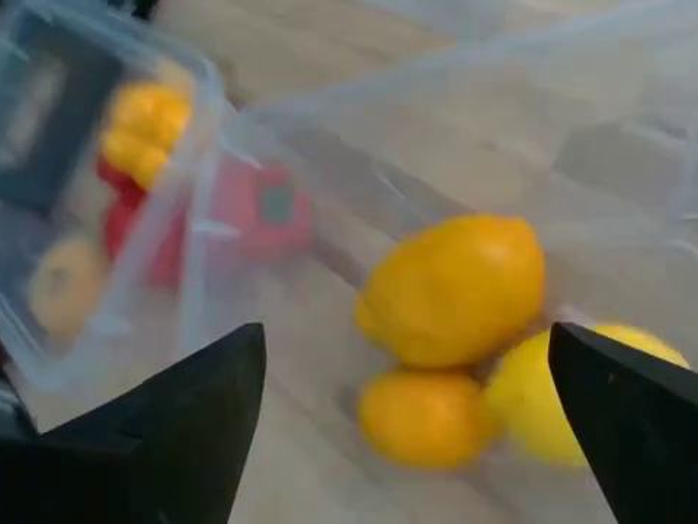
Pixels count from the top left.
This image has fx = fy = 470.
Estimate the camera's range to the spot at (95, 472).
Approx. 5.1 cm.
Order the spot at (550, 408) and the spot at (130, 374) by distance to the camera: which is closest?
The spot at (550, 408).
Which is closer to where the photo was taken from, the spot at (655, 245) or the spot at (532, 159)?
The spot at (655, 245).
Depth of the spot at (458, 358) from the viewer?
Approx. 23.6 cm.
What's the z-distance of the spot at (687, 184) from the camera?
Approx. 24.2 cm.
Work out how far the spot at (458, 358) is from the spot at (95, 472).
Approx. 20.5 cm.
